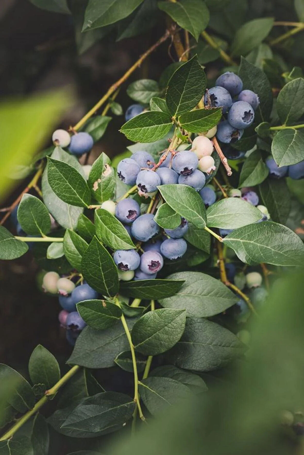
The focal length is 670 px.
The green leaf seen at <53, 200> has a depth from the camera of 375 millimetres.
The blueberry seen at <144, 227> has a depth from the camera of 329 millimetres.
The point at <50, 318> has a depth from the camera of 494 millimetres.
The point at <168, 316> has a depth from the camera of 332 millimetres.
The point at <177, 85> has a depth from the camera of 325 millimetres.
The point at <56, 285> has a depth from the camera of 384 millimetres.
